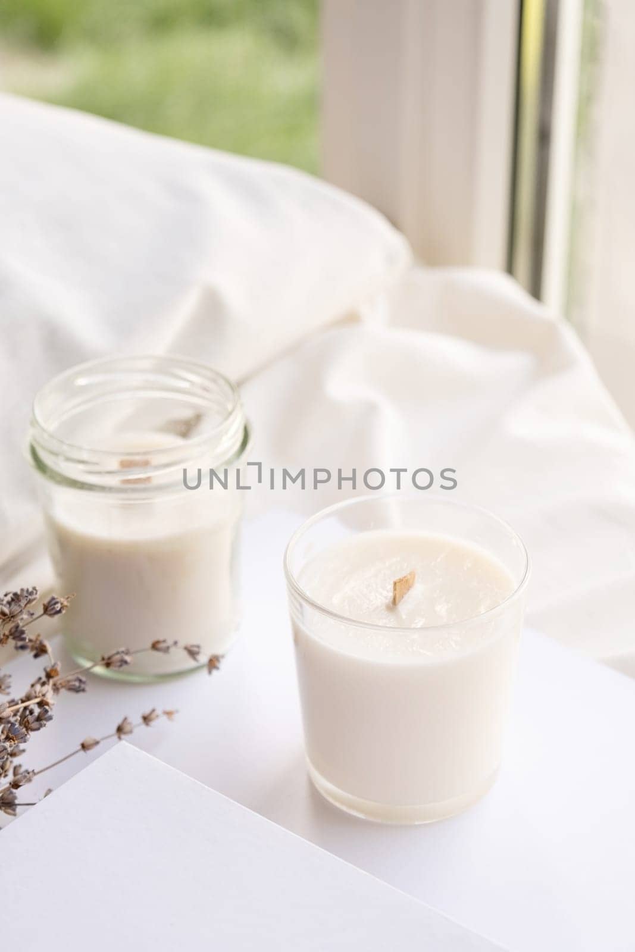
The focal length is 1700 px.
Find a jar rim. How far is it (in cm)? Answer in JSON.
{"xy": [163, 455], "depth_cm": 57.6}
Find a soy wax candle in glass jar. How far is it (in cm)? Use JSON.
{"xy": [404, 650], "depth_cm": 50.6}
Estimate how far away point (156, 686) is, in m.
0.59
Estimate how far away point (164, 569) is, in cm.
57.8
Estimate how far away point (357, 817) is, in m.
0.53
